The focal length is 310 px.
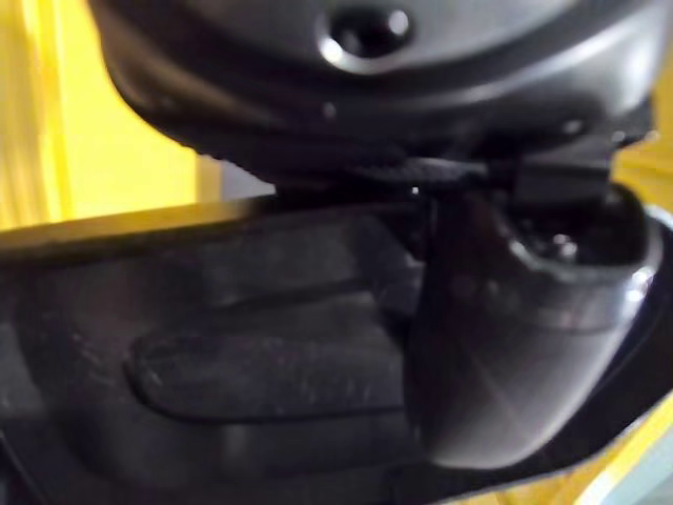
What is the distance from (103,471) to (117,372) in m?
0.046

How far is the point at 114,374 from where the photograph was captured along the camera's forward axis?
9.7 centimetres

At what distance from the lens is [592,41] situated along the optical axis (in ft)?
0.133

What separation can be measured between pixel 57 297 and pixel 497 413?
11.4 cm

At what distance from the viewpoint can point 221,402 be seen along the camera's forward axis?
10.6 centimetres

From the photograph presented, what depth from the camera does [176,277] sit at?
3.43 inches

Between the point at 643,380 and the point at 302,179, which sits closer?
the point at 302,179

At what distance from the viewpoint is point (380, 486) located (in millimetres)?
127

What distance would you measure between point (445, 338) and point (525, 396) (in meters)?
0.018

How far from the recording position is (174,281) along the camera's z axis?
0.088 metres

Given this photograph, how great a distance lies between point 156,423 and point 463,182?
0.396 feet

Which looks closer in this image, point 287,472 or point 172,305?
point 172,305

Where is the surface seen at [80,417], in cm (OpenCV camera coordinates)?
(-8.8, 4.8, 10.1)

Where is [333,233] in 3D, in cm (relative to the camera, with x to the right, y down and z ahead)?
(-0.5, -0.9, 8.4)

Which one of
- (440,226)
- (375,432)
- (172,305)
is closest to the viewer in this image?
(440,226)

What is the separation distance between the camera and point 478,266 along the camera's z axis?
0.056 metres

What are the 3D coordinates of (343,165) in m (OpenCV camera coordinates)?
(-0.002, -0.020, 0.061)

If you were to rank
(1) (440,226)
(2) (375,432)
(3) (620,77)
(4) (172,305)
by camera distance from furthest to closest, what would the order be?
(2) (375,432), (4) (172,305), (1) (440,226), (3) (620,77)

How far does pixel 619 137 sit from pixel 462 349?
4.5cm

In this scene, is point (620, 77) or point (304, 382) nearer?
point (620, 77)

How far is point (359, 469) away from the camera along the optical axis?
0.420ft

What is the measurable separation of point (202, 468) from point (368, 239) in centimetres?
10.8

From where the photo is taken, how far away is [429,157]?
55mm
